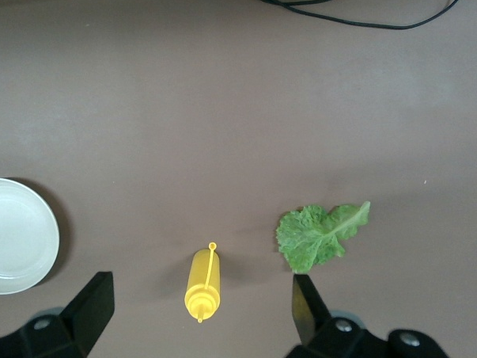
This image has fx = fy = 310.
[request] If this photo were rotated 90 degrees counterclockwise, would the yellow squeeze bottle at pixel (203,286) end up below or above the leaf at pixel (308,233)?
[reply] below
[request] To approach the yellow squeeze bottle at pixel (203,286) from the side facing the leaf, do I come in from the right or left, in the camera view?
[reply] right
